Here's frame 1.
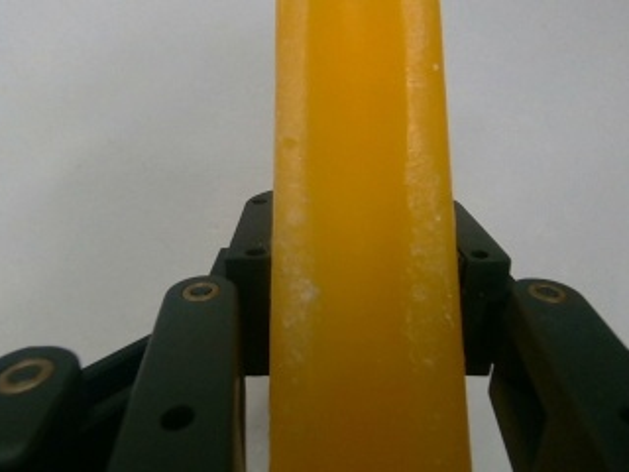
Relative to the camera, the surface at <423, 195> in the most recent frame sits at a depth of 8cm.
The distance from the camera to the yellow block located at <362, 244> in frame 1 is 7cm.
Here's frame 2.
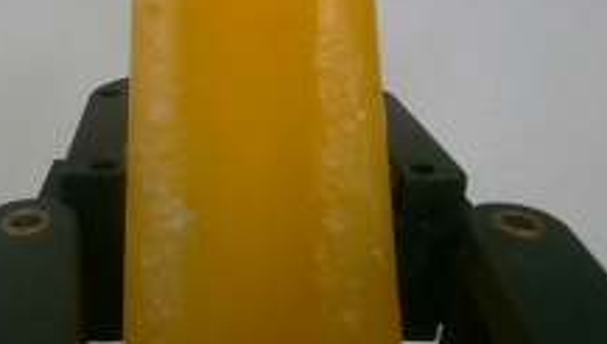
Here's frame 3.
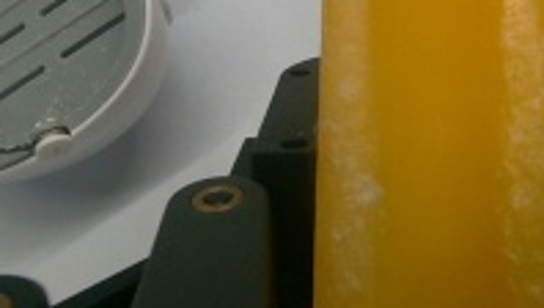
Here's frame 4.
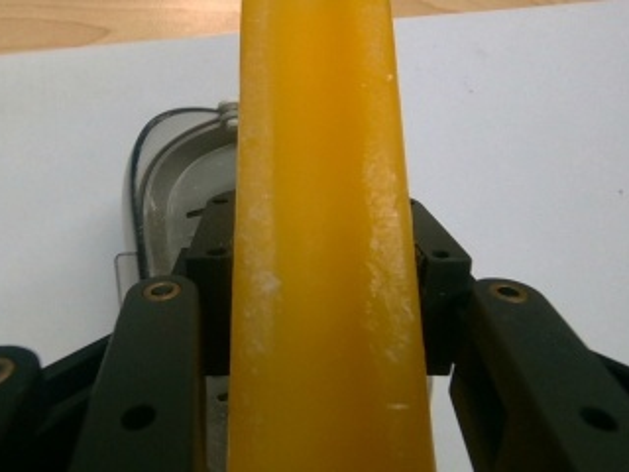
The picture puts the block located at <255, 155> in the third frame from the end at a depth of 7cm.
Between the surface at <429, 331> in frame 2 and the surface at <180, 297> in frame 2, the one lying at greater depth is the surface at <429, 331> in frame 2.
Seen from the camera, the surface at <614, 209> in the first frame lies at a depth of 18cm.
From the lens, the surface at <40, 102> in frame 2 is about 19cm away.
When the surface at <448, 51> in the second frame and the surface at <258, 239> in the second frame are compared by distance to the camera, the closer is the surface at <258, 239> in the second frame.
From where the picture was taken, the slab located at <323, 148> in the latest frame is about 8cm away.
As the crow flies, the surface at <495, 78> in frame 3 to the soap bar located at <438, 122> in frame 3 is 1cm.
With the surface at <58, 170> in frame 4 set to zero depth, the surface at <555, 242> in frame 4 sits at 6cm.
